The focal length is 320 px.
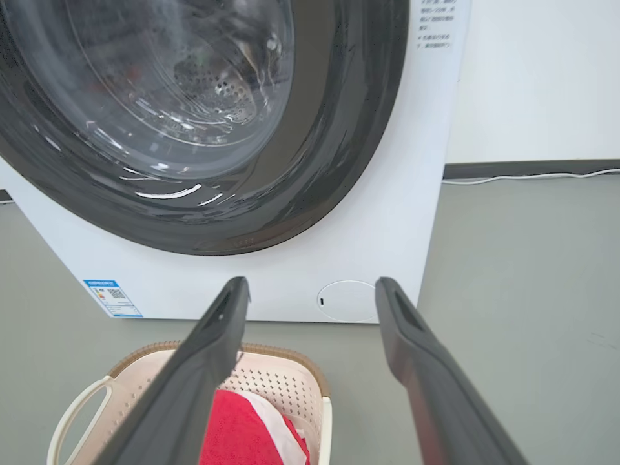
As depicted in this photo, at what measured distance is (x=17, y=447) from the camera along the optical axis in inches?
18.19

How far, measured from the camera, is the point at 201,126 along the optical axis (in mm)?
353

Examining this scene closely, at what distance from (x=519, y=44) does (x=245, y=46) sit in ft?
1.945

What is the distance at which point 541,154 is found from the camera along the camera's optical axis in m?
0.752

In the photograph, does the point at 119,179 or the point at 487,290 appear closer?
the point at 119,179

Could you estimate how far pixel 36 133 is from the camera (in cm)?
34.3

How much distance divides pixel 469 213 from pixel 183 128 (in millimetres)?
631

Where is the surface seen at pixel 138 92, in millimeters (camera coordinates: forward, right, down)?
(341, -187, -152)

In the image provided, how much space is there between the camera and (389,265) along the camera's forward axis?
436mm

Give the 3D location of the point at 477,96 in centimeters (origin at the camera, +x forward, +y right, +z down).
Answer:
(67.8, 36.1, -29.2)

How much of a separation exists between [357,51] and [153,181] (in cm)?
27.3

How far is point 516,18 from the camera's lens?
0.576 metres

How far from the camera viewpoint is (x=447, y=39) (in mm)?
267

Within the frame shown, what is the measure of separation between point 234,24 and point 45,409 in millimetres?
648

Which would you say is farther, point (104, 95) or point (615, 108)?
point (615, 108)

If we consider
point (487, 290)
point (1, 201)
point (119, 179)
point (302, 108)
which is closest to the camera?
point (302, 108)

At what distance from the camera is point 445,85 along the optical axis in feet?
0.939

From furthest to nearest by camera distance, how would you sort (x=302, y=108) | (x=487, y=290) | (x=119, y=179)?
(x=487, y=290)
(x=119, y=179)
(x=302, y=108)

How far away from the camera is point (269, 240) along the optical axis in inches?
15.40

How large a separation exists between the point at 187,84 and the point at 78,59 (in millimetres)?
117

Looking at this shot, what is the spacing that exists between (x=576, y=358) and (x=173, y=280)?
0.631m

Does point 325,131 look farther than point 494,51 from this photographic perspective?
No

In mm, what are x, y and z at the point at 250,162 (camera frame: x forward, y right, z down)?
(343, -63, -75)
